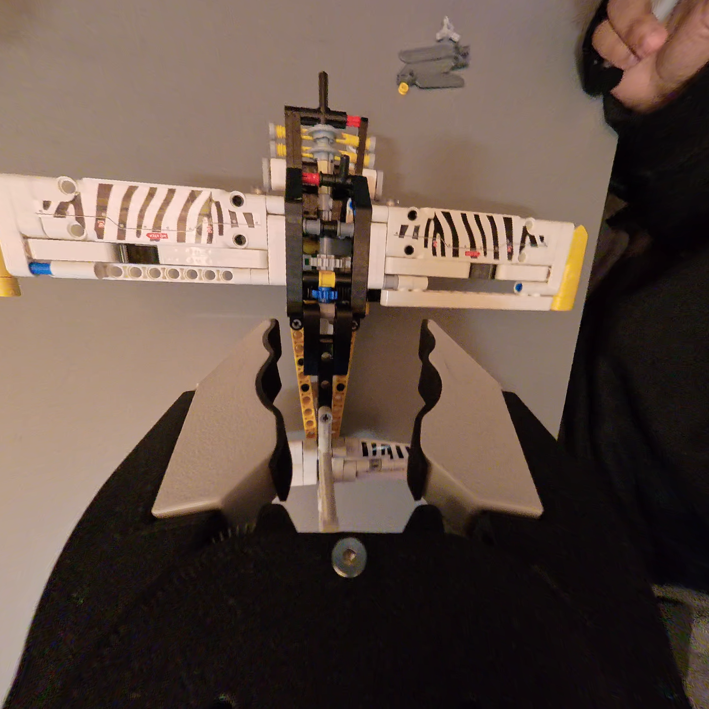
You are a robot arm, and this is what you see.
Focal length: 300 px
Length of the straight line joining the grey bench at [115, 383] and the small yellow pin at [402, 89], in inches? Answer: about 12.6 in
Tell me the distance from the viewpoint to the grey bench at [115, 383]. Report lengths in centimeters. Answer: about 20.6 cm
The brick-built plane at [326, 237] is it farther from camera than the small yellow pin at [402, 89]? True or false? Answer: false
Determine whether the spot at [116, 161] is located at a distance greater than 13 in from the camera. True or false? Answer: false
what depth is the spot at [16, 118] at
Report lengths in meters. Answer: about 0.201 m
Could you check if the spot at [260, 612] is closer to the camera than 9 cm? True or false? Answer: true
